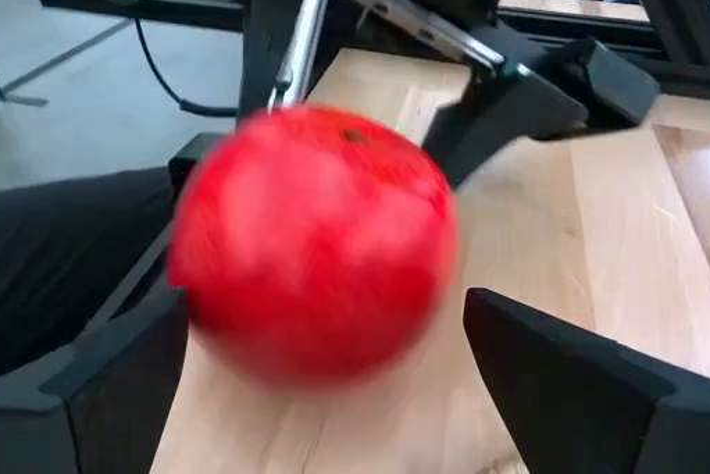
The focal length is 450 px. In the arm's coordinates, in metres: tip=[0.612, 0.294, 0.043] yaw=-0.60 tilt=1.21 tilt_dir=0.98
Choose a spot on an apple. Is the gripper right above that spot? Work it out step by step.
Apple: at (313, 245)
Where the gripper would land: (336, 301)
Offset right in the image ≈ -0.007 m
Offset up in the image ≈ -0.001 m
Image right, in the arm's axes = (cos(yaw), sin(yaw)) = (cos(-0.60), sin(-0.60)) = (0.825, -0.565)
Image up, in the arm's axes = (-sin(yaw), cos(yaw)) = (0.565, 0.825)
Move = offset right × image right + offset up × image up = -0.007 × (0.825, -0.565) + (-0.001) × (0.565, 0.825) = (-0.006, 0.003) m
Target = tip + move = (0.612, 0.294) + (-0.006, 0.003) = (0.606, 0.297) m
Distance to move = √((-0.006)² + 0.003²) = 0.007 m
Lined up (within 0.02 m)? 0.007 < 0.02, so yes
